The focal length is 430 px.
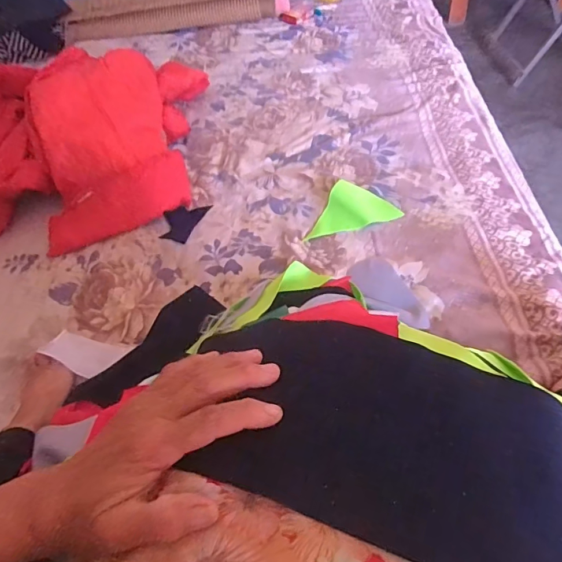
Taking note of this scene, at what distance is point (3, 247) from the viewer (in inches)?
33.64

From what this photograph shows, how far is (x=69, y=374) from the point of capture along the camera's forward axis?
672 millimetres

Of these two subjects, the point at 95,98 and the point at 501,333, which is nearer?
the point at 501,333

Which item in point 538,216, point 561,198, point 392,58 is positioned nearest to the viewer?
point 538,216

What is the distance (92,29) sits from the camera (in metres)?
1.25

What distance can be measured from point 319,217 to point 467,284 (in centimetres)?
29.8

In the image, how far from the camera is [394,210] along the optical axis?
818 millimetres

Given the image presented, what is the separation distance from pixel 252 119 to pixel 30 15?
0.70 m

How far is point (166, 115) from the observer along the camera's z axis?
0.99m

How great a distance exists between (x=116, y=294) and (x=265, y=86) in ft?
2.21

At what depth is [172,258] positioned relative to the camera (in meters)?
0.80

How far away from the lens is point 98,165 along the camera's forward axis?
0.83 metres

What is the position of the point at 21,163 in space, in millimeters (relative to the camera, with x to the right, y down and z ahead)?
(-480, -220, 840)

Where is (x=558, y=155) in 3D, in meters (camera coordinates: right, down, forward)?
(1.138, -0.515, 1.665)

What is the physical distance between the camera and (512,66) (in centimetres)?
191.5

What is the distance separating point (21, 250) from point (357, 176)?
663 millimetres

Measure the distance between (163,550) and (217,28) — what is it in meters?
1.38

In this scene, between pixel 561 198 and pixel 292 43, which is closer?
pixel 292 43

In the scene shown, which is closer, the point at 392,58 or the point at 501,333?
the point at 501,333

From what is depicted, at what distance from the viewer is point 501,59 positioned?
1.97 metres

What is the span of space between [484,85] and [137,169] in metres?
1.79

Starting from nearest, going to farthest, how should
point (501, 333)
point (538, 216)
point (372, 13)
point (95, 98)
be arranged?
point (501, 333) → point (538, 216) → point (95, 98) → point (372, 13)

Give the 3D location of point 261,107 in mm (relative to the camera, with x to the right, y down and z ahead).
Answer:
(-45, -425, 1051)
